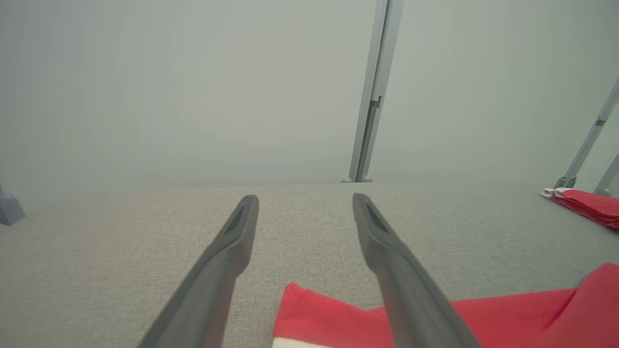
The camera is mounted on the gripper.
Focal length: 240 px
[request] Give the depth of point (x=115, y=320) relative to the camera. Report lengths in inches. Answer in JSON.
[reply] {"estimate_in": 7.7}
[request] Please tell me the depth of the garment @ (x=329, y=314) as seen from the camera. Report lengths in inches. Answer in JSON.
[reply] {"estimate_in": 7.5}
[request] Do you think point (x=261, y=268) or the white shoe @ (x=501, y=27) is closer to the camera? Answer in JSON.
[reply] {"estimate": null}
